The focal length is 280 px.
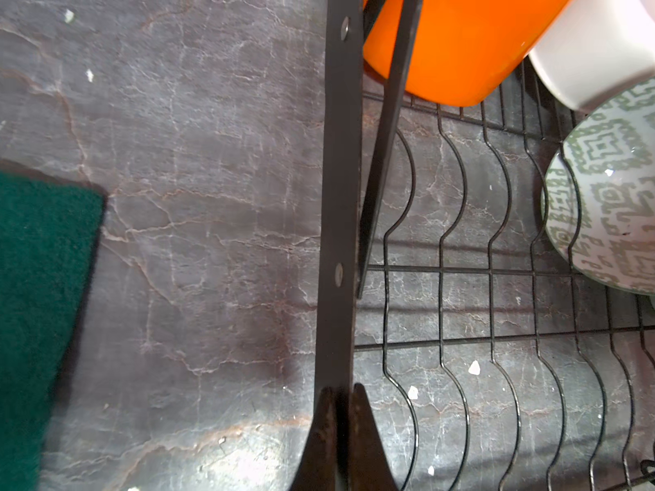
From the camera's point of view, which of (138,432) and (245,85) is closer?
(138,432)

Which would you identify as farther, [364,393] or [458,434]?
[458,434]

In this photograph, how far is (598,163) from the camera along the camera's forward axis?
185 millimetres

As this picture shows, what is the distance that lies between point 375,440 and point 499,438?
16.4cm

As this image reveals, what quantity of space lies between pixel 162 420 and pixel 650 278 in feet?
0.933

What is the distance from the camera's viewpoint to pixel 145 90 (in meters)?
0.146

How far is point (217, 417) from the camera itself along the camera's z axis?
0.137 metres

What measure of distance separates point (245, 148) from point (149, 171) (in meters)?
0.048

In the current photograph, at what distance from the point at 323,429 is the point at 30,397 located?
0.123 meters

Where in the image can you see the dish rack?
[337,191]

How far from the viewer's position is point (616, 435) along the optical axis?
0.202 m

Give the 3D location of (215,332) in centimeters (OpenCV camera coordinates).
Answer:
(-5.5, 4.1, 14.1)

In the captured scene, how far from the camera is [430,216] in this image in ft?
0.588

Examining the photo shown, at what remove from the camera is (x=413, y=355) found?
0.548ft

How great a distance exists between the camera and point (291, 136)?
163mm

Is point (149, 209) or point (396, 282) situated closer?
point (149, 209)

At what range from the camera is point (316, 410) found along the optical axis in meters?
0.082

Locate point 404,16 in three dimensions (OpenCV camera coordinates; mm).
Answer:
(23, -63, 80)
